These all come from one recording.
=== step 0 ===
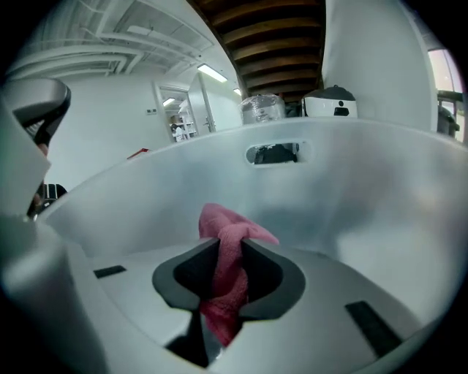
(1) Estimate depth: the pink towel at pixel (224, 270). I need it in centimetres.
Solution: ~8.7 cm
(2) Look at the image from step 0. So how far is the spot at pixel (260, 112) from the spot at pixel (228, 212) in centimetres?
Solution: ~119.6 cm
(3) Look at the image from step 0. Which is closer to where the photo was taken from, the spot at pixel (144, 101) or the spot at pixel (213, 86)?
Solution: the spot at pixel (144, 101)
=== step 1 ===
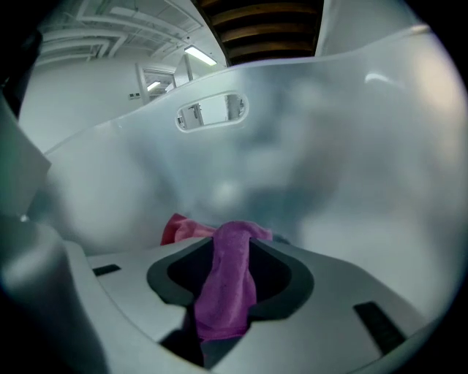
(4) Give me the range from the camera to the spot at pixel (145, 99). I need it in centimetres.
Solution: ~126.2 cm
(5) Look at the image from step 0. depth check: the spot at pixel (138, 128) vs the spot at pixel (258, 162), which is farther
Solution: the spot at pixel (138, 128)
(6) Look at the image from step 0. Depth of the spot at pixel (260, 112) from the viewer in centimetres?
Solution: ~99.5 cm
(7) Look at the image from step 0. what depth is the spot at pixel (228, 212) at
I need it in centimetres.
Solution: ~12.9 cm
